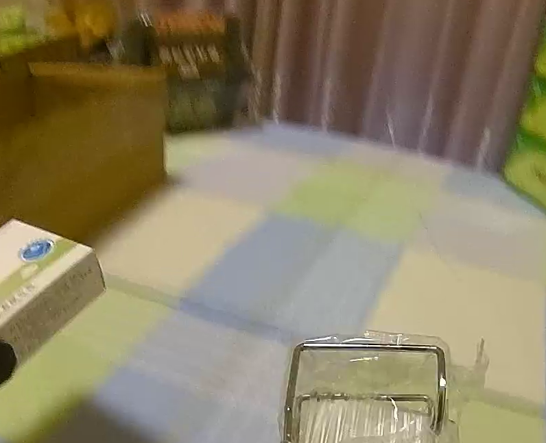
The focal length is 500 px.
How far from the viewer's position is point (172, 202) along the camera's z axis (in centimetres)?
54.5

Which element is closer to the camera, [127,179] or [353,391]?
[353,391]

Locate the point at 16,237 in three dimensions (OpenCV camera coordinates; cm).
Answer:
(-12.9, 0.2, 23.6)

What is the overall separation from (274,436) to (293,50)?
4.768 ft

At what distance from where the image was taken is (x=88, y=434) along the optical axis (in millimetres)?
274

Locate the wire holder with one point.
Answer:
[368,405]

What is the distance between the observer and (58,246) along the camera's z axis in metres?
0.230

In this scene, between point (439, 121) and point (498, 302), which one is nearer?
point (498, 302)

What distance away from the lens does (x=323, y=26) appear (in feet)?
4.998

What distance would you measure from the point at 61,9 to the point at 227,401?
1.531 metres

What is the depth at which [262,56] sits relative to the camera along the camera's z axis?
5.189ft

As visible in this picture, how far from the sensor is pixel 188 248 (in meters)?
0.467

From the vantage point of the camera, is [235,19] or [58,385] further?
[235,19]

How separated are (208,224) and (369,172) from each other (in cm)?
24.6

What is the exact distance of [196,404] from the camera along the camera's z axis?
0.996ft

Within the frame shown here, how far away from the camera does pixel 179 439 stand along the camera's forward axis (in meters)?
0.276

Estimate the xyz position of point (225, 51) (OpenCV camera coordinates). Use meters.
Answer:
(-0.070, -0.240, 0.690)

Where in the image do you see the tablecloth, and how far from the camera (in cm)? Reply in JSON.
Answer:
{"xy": [405, 275], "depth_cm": 44.5}

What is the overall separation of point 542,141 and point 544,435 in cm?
43.8
